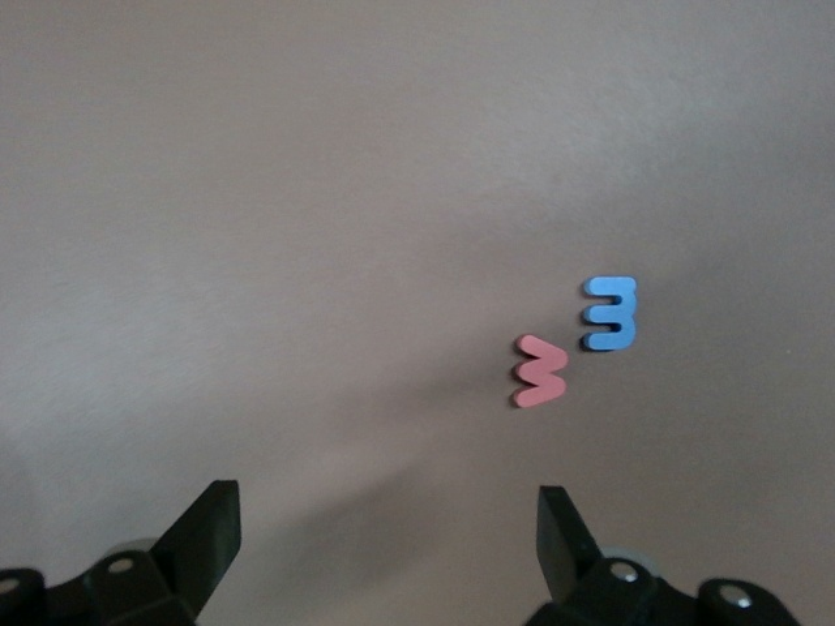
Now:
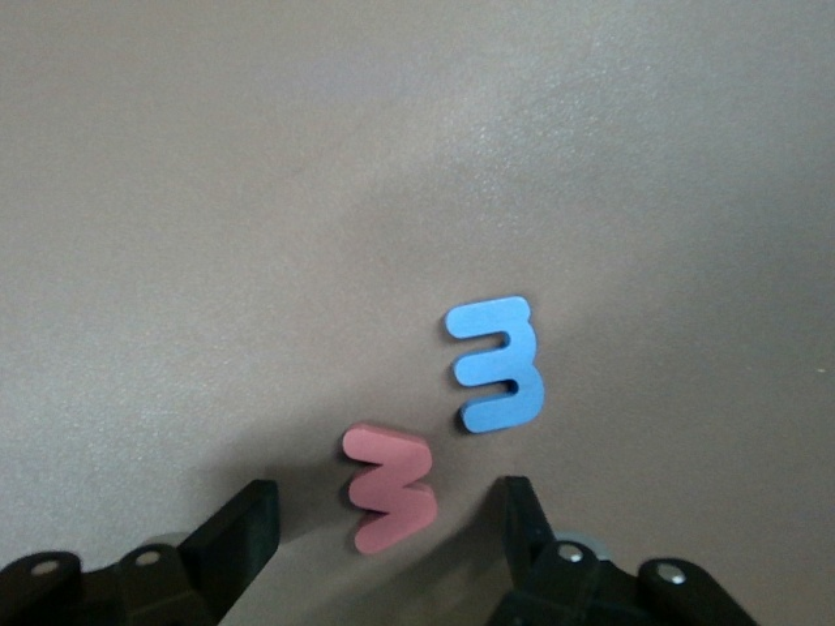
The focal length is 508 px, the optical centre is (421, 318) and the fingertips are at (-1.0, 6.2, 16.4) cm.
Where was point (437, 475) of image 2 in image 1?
[566, 371]
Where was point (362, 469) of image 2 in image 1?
[527, 359]
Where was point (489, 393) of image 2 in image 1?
[604, 328]
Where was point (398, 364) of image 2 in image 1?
[554, 304]
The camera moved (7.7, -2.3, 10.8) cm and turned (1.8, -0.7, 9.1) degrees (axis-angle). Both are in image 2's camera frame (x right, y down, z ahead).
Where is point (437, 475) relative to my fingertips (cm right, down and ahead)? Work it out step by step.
In image 1: (566, 371)
Lens distortion: small
Corrected for the turn = (566, 371) rotated by (-1.8, 0.7, -9.1) degrees = (581, 363)
Parallax in x = 581 - 437 = 144 px
Pixels from centre = 581 - 421 = 160 px
Depth = (focal length * move right - pixels from centre * move ahead) / parallax = (508 * 7.7 - 160 * 10.8) / 144 = (3911.6 - 1728) / 144 = 2183.6 / 144 = 15.2 cm
Right of the camera = (x - centre x) * depth / focal length = (437 - 421) * 15.2 / 508 = 0.5 cm
Down from the camera = (y - centre y) * depth / focal length = (475 - 318) * 15.2 / 508 = 4.7 cm
From the fingertips = (right, down, depth) - fingertips = (0.5, 4.7, 15.2) - (-1.0, 6.2, 16.4) = (1.5, -1.5, -1.2) cm
Between the fingers? maybe
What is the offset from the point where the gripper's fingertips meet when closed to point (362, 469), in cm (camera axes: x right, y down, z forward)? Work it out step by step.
In image 1: (527, 359)
Lens distortion: small
Corrected for the turn = (527, 359) rotated by (-1.8, 0.7, -9.1) degrees = (540, 357)
Parallax in x = 540 - 362 = 178 px
Pixels from centre = 540 - 421 = 119 px
Depth = (focal length * move right - pixels from centre * move ahead) / parallax = (508 * 7.7 - 119 * 10.8) / 178 = (3911.6 - 1285.2) / 178 = 2626.4 / 178 = 14.8 cm
Right of the camera = (x - centre x) * depth / focal length = (362 - 421) * 14.8 / 508 = -1.7 cm
Down from the camera = (y - centre y) * depth / focal length = (469 - 318) * 14.8 / 508 = 4.4 cm
From the fingertips = (right, down, depth) - fingertips = (-1.7, 4.4, 14.8) - (-1.0, 6.2, 16.4) = (-0.7, -1.8, -1.6) cm
Between the fingers? no
